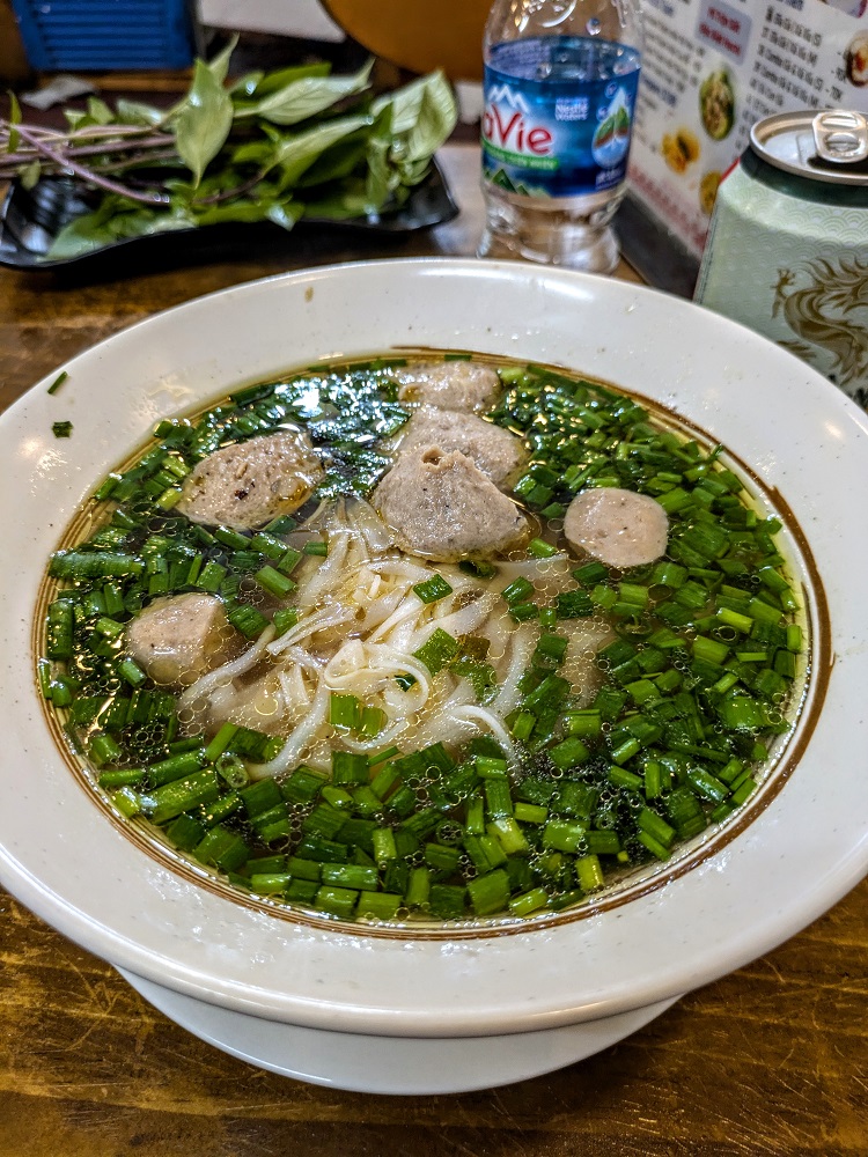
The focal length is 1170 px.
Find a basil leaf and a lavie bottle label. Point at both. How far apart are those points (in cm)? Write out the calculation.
Basil leaf: pixel (306, 97), depth: about 47.5 cm
Lavie bottle label: pixel (558, 116), depth: about 38.5 cm
Gap in the image plane: about 10.2 cm
Depth gap = 47.5 - 38.5 = 9.0 cm
Total distance = sqrt(gap in the image plane^2 + depth gap^2) = sqrt(10.2^2 + 9.0^2) = 13.6 cm
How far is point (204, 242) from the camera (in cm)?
46.4
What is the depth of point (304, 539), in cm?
34.0
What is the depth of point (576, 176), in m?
0.397
